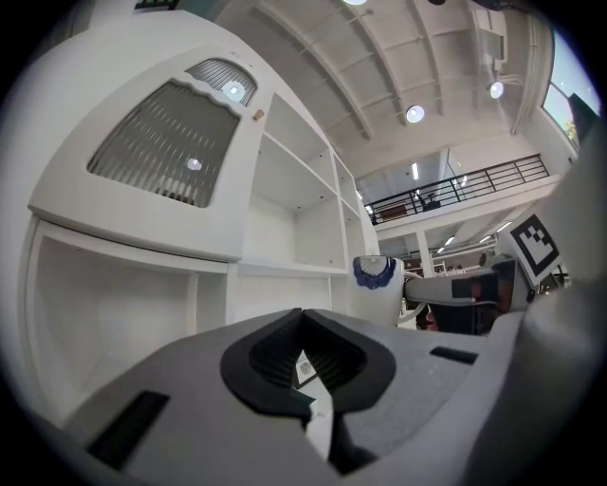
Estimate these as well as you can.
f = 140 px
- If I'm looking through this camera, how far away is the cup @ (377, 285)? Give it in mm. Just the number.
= 151
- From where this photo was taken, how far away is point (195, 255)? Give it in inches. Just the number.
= 6.2
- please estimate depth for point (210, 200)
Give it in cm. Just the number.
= 17.8
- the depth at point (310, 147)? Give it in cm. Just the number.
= 68.3
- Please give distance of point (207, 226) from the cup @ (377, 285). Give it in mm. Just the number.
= 225
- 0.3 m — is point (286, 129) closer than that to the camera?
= nope
